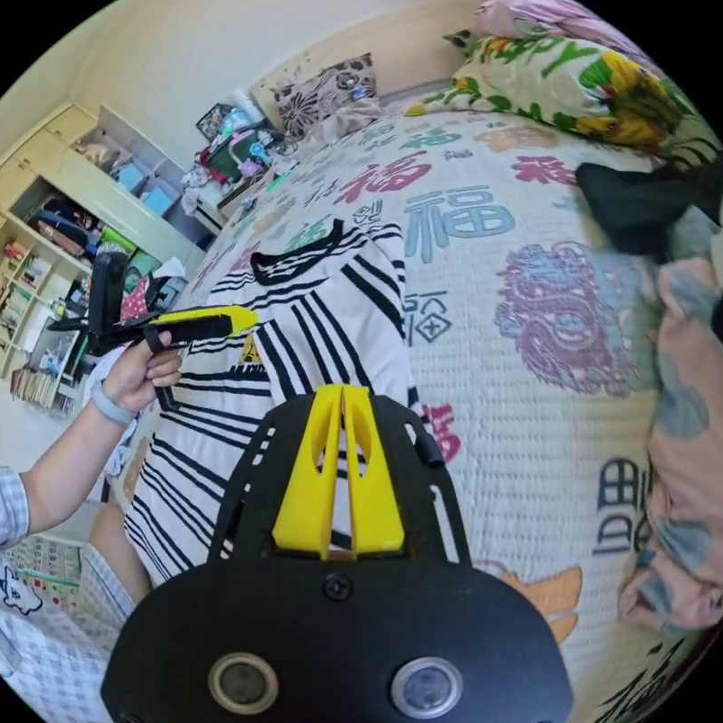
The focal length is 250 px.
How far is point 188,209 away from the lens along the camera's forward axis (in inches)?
57.40

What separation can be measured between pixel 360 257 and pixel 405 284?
0.09 m

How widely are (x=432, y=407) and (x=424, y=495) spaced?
0.412ft

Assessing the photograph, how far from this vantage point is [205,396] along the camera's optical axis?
13.73 inches

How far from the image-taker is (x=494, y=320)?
0.20 meters

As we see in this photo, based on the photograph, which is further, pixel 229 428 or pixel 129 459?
pixel 129 459

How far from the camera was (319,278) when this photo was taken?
33.6cm

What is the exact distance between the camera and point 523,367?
0.552ft

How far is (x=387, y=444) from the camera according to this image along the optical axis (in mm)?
84

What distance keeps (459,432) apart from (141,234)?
2.64 metres

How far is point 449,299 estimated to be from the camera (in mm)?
226

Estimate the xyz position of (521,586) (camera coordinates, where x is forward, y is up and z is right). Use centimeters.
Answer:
(9.7, -13.2, 10.3)

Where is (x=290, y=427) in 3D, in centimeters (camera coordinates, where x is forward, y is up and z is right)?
(8.9, -2.4, -2.7)

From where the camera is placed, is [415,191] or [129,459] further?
[129,459]

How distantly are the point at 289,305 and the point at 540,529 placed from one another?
359mm

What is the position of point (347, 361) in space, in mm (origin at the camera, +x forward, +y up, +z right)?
(246, 1, -13)

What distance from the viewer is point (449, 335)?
20.9cm

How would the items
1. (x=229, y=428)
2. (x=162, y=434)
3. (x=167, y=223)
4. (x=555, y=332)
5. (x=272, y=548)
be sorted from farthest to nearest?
(x=167, y=223) → (x=162, y=434) → (x=229, y=428) → (x=555, y=332) → (x=272, y=548)

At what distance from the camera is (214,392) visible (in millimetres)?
339

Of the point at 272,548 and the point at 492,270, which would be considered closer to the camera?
the point at 272,548

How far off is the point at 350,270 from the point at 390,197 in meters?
0.17

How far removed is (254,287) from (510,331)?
409 millimetres

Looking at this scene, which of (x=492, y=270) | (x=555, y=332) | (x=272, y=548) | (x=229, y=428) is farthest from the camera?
(x=229, y=428)
